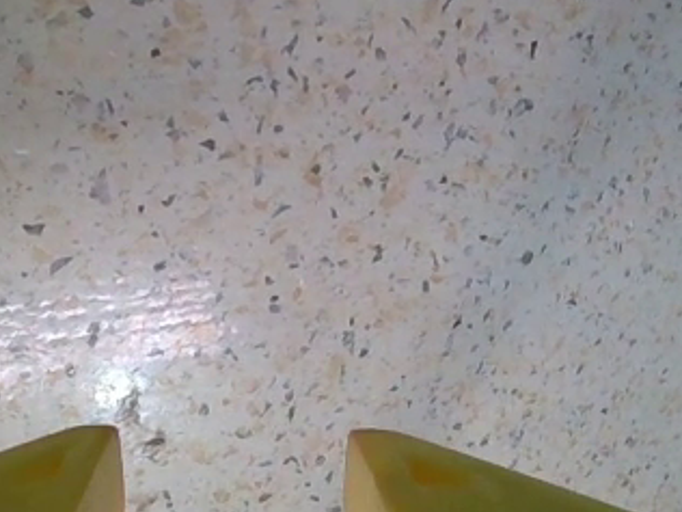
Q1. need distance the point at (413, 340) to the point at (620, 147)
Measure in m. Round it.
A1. About 0.07 m.

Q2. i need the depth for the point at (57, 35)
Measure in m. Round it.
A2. About 0.11 m.

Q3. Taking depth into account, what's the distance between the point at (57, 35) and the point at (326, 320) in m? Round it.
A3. About 0.08 m.

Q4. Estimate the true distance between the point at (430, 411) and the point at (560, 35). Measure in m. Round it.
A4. About 0.09 m.

